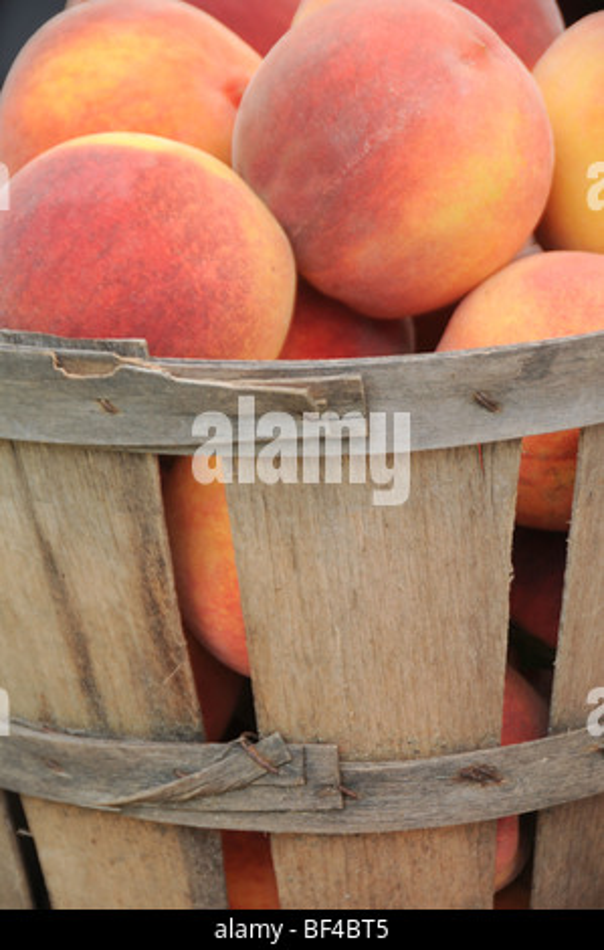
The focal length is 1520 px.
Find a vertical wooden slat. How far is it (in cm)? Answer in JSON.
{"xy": [382, 653], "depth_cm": 37.0}
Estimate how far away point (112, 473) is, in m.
0.359
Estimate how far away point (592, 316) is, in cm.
38.6
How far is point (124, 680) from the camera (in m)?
0.384
